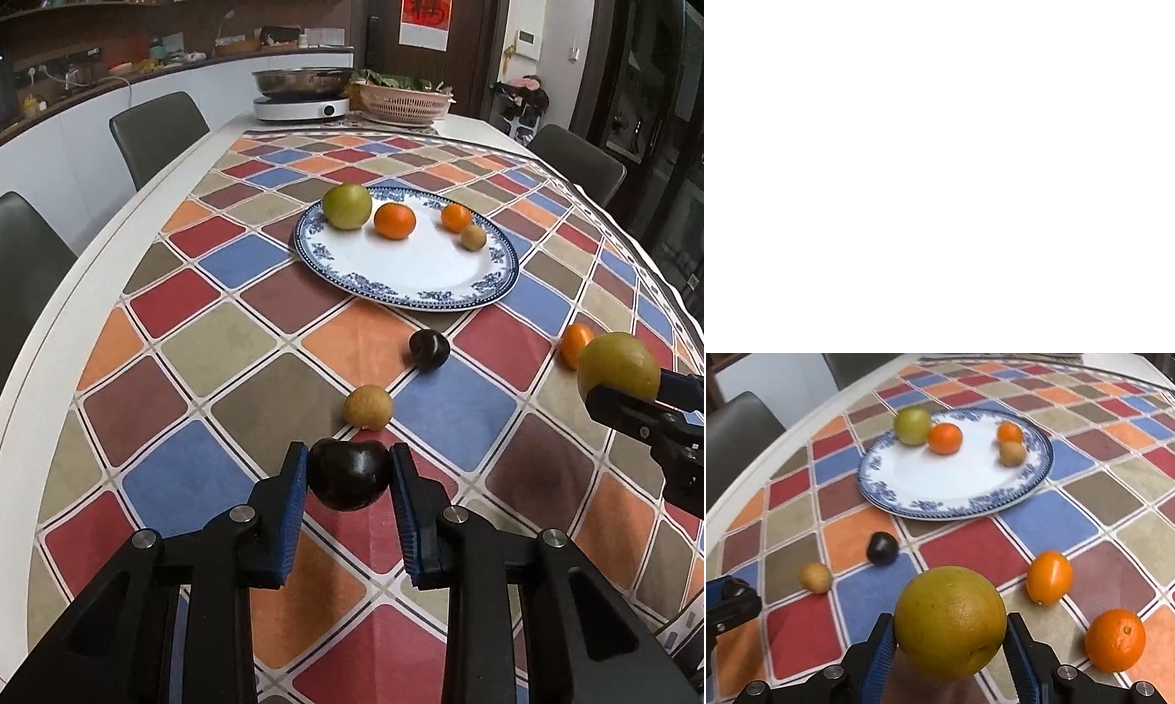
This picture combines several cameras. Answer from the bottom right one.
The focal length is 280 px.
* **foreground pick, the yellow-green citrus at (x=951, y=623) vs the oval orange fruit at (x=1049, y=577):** The yellow-green citrus.
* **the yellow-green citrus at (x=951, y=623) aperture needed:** 4.5 cm.
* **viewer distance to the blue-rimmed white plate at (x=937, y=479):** 27.9 cm.
